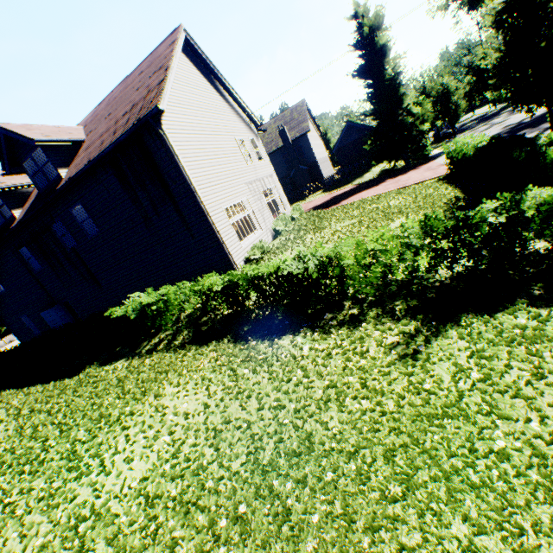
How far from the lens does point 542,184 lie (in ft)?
24.6

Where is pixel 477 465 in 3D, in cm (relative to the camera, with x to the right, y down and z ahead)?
(215, 202, 296)

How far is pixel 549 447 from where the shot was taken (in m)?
2.86

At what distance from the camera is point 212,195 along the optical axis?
12.1 meters

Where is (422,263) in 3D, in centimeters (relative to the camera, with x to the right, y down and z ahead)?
(369, -34, 700)

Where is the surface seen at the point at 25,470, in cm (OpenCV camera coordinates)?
(-483, 373, 532)

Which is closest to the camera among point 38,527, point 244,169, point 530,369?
point 530,369

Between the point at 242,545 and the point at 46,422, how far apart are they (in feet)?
22.2

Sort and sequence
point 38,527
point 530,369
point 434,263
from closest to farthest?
point 530,369, point 38,527, point 434,263

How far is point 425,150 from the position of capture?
28.0 meters

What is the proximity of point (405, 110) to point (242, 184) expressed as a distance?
1954cm

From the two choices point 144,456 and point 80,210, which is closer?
point 144,456

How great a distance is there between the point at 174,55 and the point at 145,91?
198 centimetres

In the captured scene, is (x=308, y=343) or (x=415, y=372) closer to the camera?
(x=415, y=372)

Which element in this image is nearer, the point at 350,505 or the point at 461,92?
the point at 350,505

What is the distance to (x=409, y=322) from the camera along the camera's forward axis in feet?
17.7

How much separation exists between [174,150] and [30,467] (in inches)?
403

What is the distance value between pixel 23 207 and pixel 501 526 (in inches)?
870

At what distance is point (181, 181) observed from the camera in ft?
37.1

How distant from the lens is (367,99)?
1009 inches

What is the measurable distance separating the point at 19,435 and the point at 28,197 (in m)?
15.3

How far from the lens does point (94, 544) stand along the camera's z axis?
142 inches

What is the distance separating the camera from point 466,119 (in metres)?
49.1
